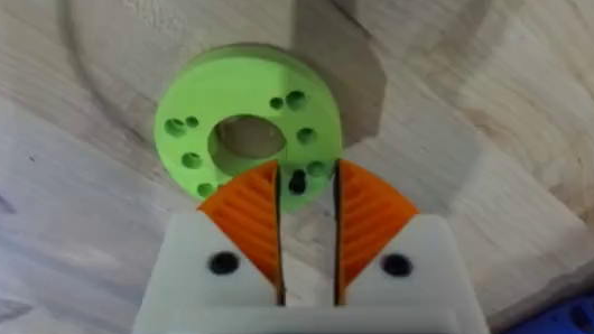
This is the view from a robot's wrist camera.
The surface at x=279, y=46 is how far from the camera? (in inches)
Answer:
The distance between the lens and the surface at x=279, y=46 is 7.2 inches.
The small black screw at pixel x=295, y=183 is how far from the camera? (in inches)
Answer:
The distance between the lens and the small black screw at pixel x=295, y=183 is 7.7 inches.
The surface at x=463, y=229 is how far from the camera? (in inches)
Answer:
The distance between the lens and the surface at x=463, y=229 is 9.8 inches.
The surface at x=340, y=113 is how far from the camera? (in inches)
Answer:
The distance between the lens and the surface at x=340, y=113 is 8.0 inches.
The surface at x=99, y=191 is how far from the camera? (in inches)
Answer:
The distance between the lens and the surface at x=99, y=191 is 9.3 inches.
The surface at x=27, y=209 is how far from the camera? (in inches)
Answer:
The distance between the lens and the surface at x=27, y=209 is 9.6 inches.
